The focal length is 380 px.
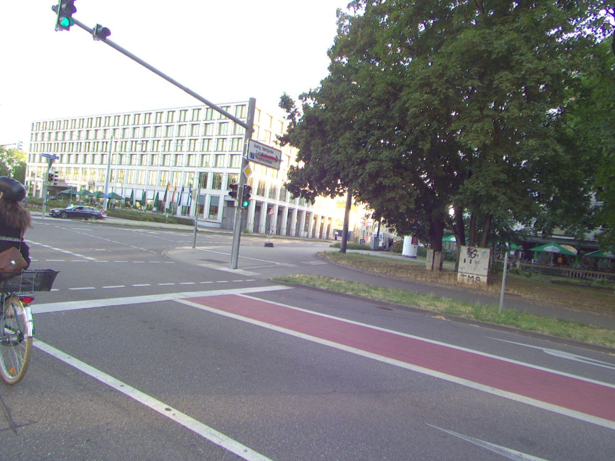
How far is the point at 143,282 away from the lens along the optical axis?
30.1 feet

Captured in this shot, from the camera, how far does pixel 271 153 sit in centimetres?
1518

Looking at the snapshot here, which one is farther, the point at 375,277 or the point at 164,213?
the point at 164,213

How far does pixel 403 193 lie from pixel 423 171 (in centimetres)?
242

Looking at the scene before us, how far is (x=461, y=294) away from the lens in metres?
14.3

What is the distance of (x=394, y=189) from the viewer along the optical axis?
14517mm

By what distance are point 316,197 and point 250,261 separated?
174 inches

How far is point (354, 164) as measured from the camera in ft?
48.6

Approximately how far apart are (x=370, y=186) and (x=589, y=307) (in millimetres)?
8594

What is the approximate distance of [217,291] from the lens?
9.44 m

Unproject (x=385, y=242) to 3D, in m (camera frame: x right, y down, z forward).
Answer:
(11.01, 1.67, 54.06)

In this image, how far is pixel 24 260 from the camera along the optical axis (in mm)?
3302

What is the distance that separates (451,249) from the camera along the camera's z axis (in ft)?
163

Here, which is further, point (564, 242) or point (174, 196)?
point (174, 196)

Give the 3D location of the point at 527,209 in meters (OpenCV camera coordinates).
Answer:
(7.54, -0.68, 13.15)

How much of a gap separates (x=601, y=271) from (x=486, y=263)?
31874mm

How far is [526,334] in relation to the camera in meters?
8.80

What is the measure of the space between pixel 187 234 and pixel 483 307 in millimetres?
25311

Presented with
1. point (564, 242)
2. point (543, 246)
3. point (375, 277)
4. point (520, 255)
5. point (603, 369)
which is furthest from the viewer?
point (520, 255)

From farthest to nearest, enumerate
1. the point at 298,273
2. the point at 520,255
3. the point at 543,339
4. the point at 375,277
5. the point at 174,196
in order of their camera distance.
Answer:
the point at 174,196
the point at 520,255
the point at 375,277
the point at 298,273
the point at 543,339

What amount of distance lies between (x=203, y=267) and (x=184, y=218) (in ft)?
212

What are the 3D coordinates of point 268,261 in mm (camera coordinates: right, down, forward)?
(-1890, 1467, 18276)

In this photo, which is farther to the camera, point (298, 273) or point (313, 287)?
point (298, 273)
